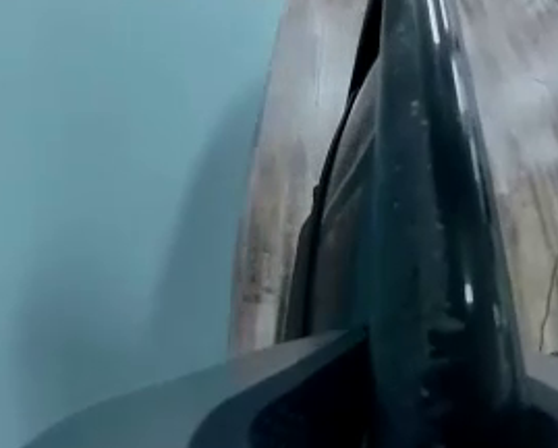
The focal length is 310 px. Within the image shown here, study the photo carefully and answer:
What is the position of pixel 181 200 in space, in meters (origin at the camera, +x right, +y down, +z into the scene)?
(-0.082, -0.019, 0.274)

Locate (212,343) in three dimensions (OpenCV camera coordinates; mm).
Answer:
(-52, 89, 244)

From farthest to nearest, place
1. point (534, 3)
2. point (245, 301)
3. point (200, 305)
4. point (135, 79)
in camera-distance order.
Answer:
point (534, 3)
point (245, 301)
point (135, 79)
point (200, 305)

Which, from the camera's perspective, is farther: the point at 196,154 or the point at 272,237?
the point at 272,237

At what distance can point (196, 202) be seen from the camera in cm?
27.4

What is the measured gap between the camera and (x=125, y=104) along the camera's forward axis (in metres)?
0.296

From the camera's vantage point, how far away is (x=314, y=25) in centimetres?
142.2

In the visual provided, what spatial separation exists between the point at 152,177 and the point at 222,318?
13.0 cm

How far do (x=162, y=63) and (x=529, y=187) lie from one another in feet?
5.646

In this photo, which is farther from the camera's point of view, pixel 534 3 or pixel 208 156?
pixel 534 3

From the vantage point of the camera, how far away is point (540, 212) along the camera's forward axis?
123.5 centimetres

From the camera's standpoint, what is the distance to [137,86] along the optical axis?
30.3 centimetres

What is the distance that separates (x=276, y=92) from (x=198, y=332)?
118.3 cm

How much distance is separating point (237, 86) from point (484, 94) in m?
1.793

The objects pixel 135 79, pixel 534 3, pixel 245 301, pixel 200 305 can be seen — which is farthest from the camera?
pixel 534 3

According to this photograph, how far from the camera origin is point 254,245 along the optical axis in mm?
1052

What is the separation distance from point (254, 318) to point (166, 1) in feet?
2.768

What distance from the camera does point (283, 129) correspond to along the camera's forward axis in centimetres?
119.9

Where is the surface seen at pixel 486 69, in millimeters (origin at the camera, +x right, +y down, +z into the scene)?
(1288, -1007, 1556)

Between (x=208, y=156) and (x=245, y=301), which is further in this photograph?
(x=245, y=301)

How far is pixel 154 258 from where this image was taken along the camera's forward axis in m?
0.259

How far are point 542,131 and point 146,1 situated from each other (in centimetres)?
213.8

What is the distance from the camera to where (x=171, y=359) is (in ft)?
0.782
